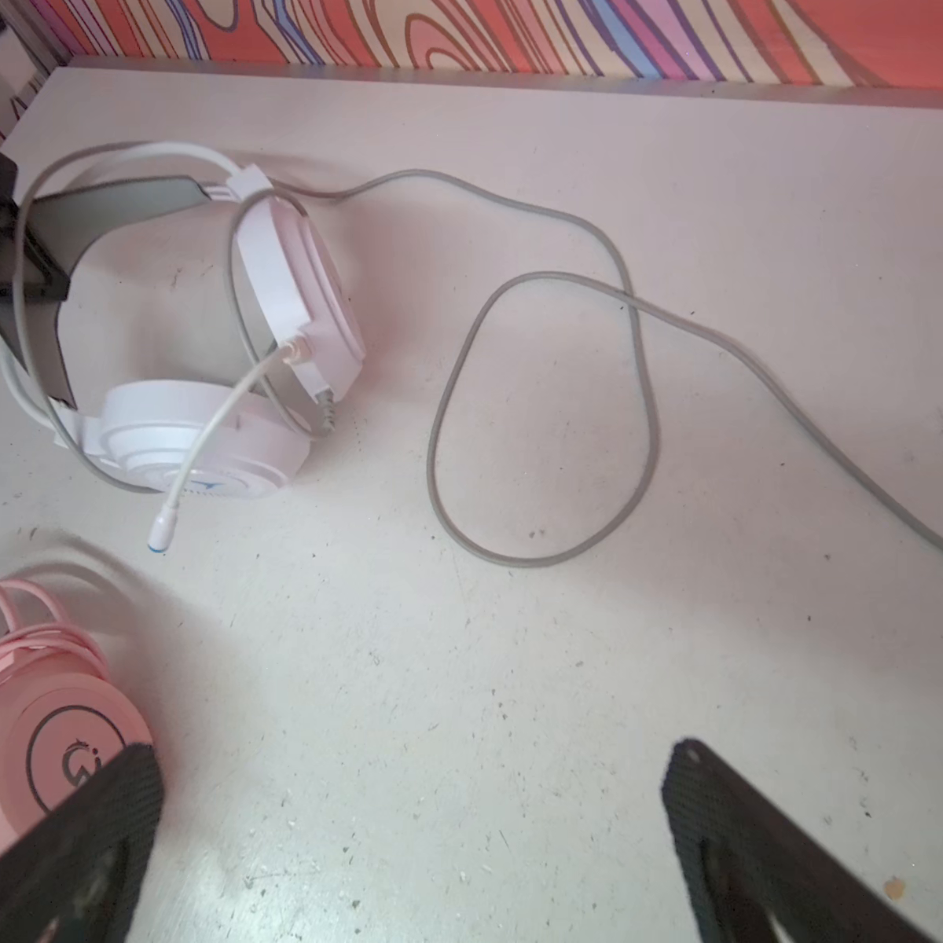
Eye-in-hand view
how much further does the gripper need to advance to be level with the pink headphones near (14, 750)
8.8 centimeters
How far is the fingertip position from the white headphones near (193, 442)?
19.1 centimeters
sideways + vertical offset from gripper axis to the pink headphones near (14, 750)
left: 16.5 centimeters, down: 11.1 centimeters
